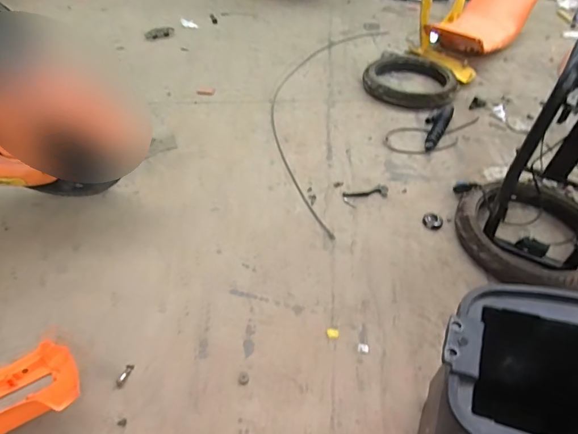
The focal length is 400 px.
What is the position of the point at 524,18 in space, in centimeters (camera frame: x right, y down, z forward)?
(106.3, -89.6, 181.0)

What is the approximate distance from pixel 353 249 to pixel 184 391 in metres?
0.509

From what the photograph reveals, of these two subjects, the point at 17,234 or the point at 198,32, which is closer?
the point at 17,234

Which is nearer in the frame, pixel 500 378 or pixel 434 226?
pixel 500 378

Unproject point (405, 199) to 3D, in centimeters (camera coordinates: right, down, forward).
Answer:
(33.3, -4.9, 114.5)

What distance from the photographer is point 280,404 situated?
0.767m

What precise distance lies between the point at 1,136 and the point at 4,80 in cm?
12.0

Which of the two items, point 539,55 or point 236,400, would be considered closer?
point 236,400

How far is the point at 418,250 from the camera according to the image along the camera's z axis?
40.16 inches

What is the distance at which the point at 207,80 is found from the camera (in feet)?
5.269

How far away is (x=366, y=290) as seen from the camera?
93.5 cm

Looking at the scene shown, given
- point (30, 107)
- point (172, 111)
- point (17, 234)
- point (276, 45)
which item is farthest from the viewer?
point (276, 45)

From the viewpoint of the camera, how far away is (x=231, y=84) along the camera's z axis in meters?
1.590

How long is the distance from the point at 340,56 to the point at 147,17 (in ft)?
3.332

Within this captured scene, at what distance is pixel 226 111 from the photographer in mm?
1453

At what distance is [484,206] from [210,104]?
3.248 ft

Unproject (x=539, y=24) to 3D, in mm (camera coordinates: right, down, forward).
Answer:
(1279, -983, 2045)

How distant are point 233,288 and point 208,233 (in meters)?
0.187

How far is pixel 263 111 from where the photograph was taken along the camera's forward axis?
1.467 m

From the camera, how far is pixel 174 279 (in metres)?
0.955

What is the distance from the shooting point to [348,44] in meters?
1.868

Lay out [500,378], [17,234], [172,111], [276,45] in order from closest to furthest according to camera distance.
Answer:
1. [500,378]
2. [17,234]
3. [172,111]
4. [276,45]

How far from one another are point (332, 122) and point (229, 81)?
486mm
